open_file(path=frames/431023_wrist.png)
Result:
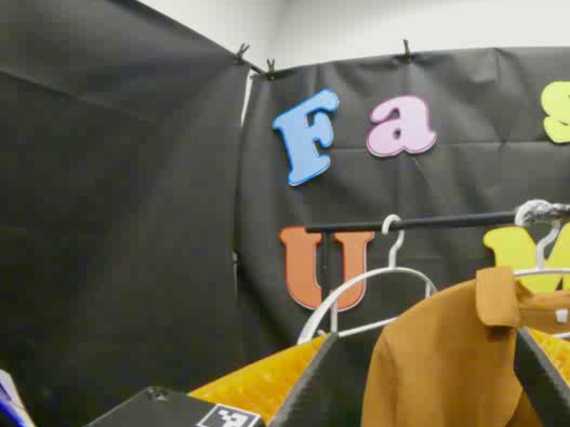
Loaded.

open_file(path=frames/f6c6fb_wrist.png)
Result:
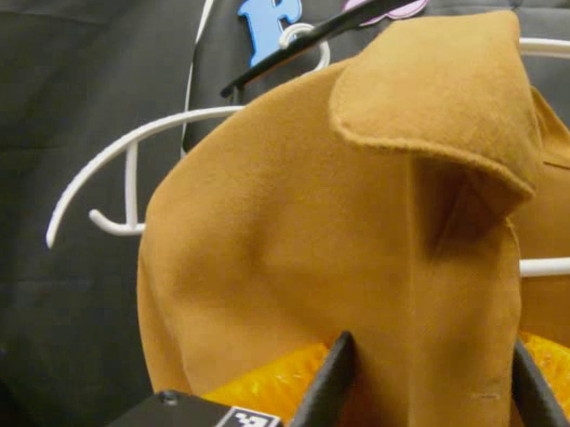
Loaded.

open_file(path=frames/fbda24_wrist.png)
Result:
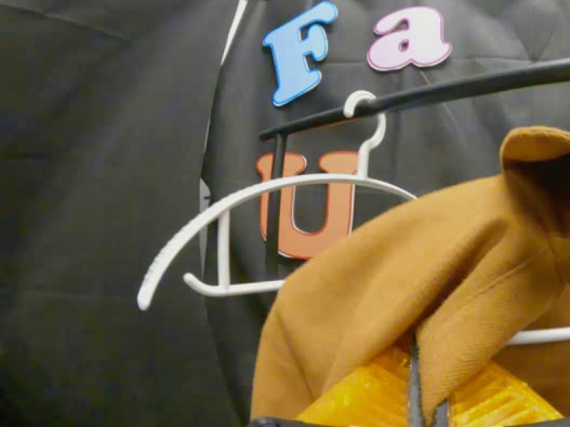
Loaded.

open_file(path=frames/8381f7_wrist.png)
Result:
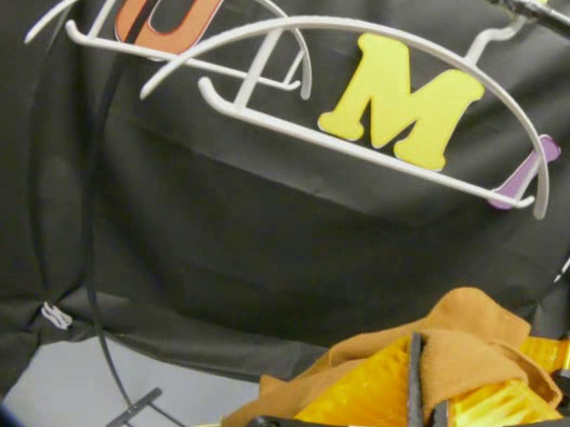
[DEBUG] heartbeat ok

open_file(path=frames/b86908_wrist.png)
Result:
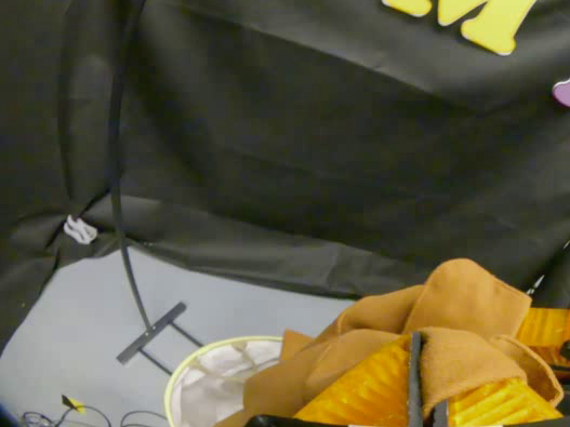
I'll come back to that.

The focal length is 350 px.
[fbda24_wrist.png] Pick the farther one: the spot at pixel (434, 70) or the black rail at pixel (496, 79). the spot at pixel (434, 70)
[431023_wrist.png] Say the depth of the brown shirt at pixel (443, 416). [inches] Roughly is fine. 11 inches
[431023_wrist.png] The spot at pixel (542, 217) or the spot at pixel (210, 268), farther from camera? the spot at pixel (210, 268)
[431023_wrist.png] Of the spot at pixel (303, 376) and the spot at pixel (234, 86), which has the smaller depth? the spot at pixel (303, 376)
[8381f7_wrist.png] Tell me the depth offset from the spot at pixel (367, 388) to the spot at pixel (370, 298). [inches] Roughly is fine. 31 inches
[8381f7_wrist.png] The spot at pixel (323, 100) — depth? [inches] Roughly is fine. 28 inches
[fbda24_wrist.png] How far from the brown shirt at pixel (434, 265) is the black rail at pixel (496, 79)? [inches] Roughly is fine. 6 inches
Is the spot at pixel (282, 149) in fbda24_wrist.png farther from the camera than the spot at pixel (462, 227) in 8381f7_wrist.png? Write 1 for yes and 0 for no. 0
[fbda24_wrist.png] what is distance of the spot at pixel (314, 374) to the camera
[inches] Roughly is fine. 5 inches
